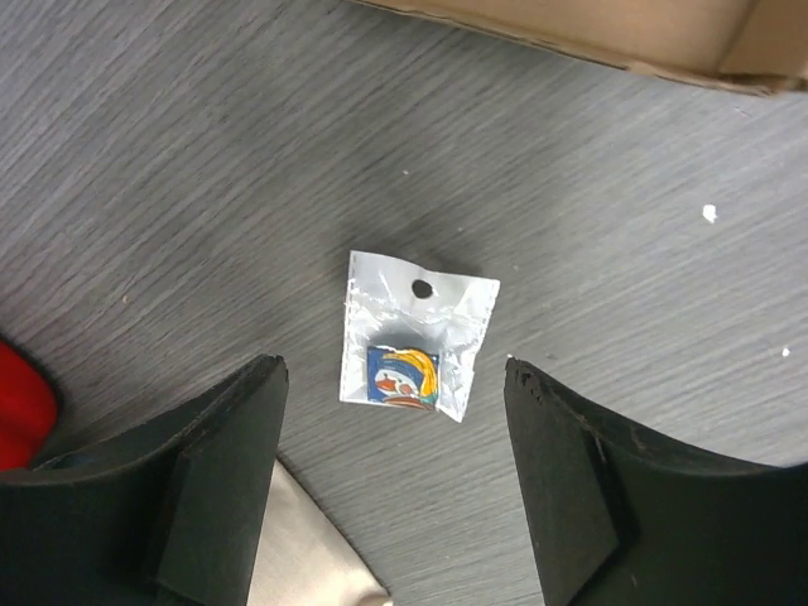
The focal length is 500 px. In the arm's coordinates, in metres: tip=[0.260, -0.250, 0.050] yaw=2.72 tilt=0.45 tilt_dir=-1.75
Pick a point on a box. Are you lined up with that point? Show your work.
Box: pixel (734, 44)
Spot straight below the gripper: (404, 320)
Gap right in the picture ≈ 0.088 m
Gap up in the picture ≈ 0.088 m
Picture right, in the arm's axes = (cos(yaw), sin(yaw)) = (cos(2.72), sin(2.72)) = (-0.912, 0.409)
Picture up, in the arm's axes = (-sin(yaw), cos(yaw)) = (-0.409, -0.912)
Move = gap right × picture right + gap up × picture up = 0.088 × (-0.912, 0.409) + 0.088 × (-0.409, -0.912) = (-0.116, -0.044) m
Goal = tip + move = (0.260, -0.250) + (-0.116, -0.044) = (0.144, -0.294) m
Distance to move = √((-0.116)² + (-0.044)²) = 0.124 m
Lined up (within 0.02 m)? 0.124 ≥ 0.02, so no
